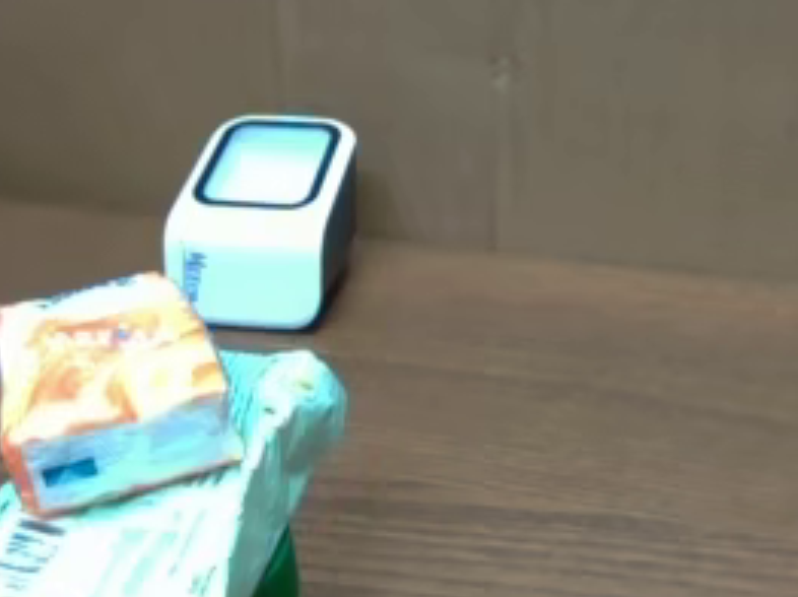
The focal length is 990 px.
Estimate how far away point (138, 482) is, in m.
0.240
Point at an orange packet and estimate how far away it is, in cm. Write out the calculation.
Location: (114, 424)
Endpoints: (2, 415), (220, 368)
Apparent span = sqrt((220 - 2)^2 + (415 - 368)^2) = 223 px
Actual span ≈ 5.1 cm
Distance = focal length * actual span / apparent span = 990 * 5.1 / 223 = 22.6 cm
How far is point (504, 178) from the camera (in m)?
0.638
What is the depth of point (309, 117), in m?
0.610
